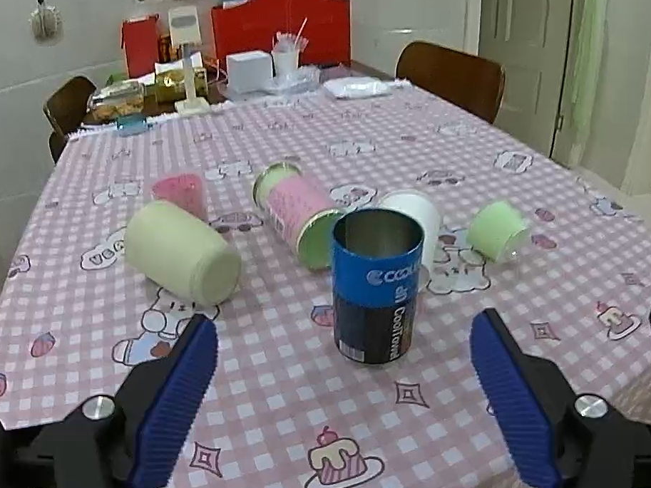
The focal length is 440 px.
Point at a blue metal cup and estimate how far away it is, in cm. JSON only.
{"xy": [378, 286], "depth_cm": 29.4}
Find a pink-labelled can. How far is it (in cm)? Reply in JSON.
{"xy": [299, 210], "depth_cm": 43.6}
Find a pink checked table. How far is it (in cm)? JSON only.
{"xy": [310, 413], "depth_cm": 30.0}
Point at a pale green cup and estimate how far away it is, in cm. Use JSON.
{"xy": [185, 253], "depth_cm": 37.1}
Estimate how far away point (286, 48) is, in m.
1.07
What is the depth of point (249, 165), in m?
0.68
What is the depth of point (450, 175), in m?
0.64
